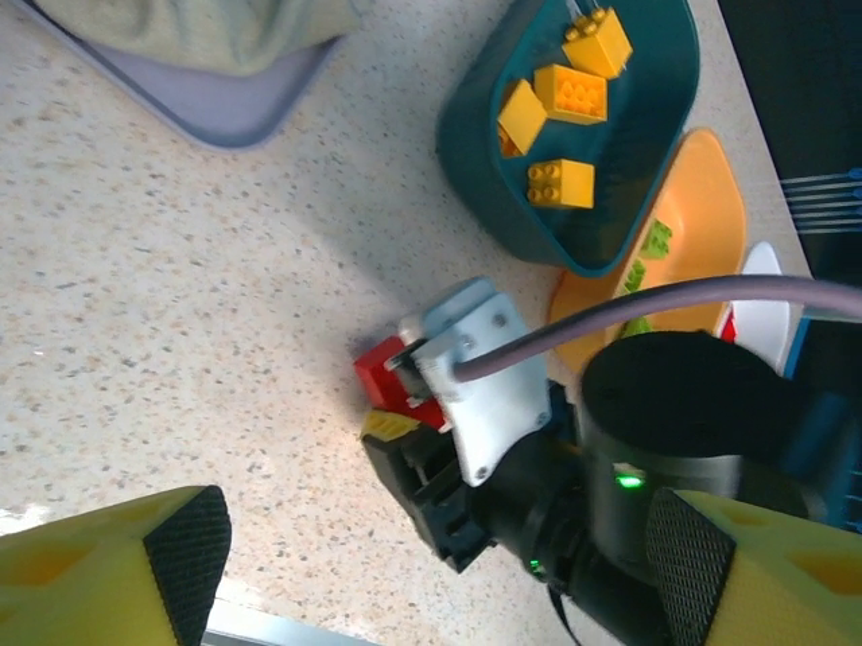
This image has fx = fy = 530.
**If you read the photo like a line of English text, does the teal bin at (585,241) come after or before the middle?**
After.

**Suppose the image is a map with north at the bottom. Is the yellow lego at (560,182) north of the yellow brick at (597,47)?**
Yes.

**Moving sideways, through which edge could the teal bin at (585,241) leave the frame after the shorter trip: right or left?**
Right.

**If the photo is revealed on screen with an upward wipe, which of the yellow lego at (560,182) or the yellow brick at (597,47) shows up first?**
The yellow lego.

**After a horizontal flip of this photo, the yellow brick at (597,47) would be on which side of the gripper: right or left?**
Left.

